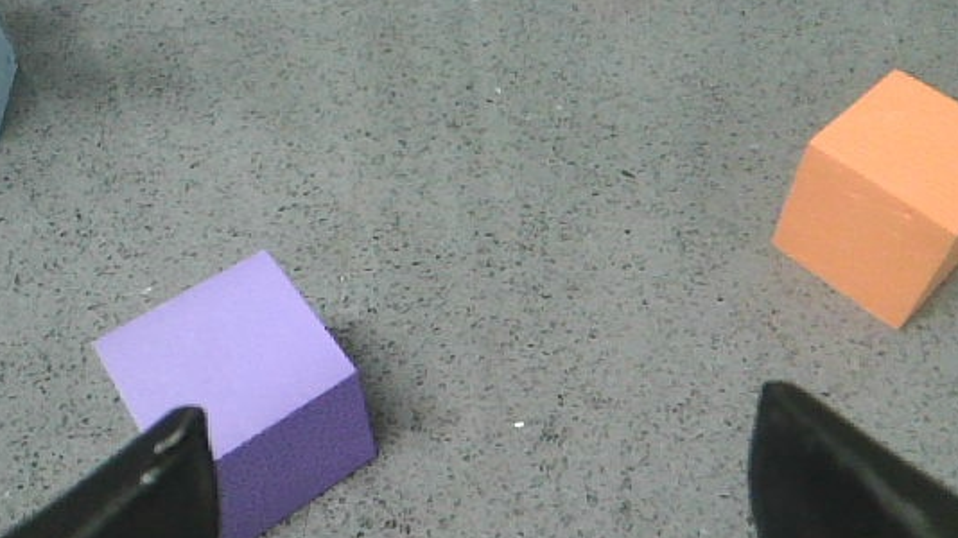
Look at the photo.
The arm's lateral step to align the jaws with the orange cube at <901, 185> is 15 centimeters to the right.
To line the gripper up with the purple cube at <239, 347>, it needs to move 8 centimeters to the left.
For the fingertips to be even with the orange cube at <901, 185>, the arm must advance 20 centimeters.
In the pointing direction, the distance still to close between the jaws and the purple cube at <239, 347> is 15 centimeters.
